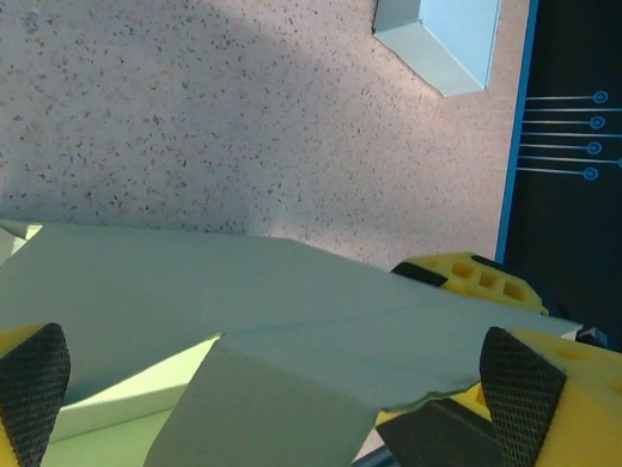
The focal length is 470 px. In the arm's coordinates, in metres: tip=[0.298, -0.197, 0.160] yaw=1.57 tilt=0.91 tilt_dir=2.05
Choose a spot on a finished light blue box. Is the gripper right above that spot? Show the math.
Finished light blue box: pixel (439, 1)
Going straight down, the gripper lands at: (176, 309)
Error right in the image: about 0.309 m
Error up in the image: about 0.146 m
Image right, in the arm's axes = (cos(yaw), sin(yaw)) = (cos(1.57), sin(1.57)) = (0.001, 1.000)
Image up, in the arm's axes = (-sin(yaw), cos(yaw)) = (-1.000, 0.001)
Move = error right * image right + error up * image up = 0.309 * (0.001, 1.000) + 0.146 * (-1.000, 0.001) = (-0.146, 0.309) m
Target = tip + move = (0.298, -0.197) + (-0.146, 0.309) = (0.152, 0.112) m
Length of the move = sqrt((-0.146)^2 + 0.309^2) = 0.342 m
Lined up (within 0.02 m)? 0.342 >= 0.02, so no
